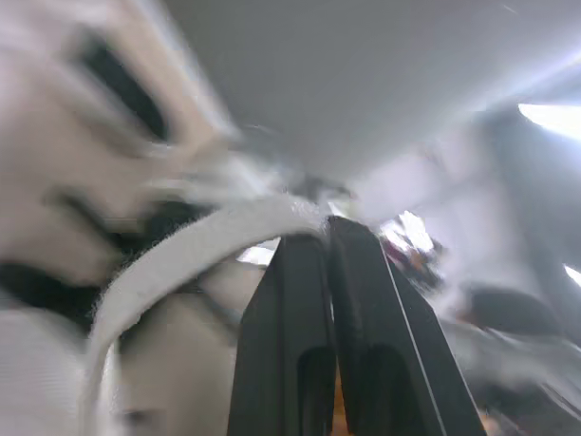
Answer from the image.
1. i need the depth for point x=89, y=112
roughly 30.4 centimetres
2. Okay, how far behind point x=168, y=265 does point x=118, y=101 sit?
roughly 24.8 centimetres
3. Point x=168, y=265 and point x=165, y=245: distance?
roughly 0.5 centimetres
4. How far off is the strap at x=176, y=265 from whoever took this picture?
roughly 7.7 centimetres
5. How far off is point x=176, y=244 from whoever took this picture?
roughly 7.9 centimetres
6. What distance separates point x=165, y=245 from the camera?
roughly 8.0 centimetres
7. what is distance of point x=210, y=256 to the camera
roughly 7.8 centimetres
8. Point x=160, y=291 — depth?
roughly 7.5 centimetres
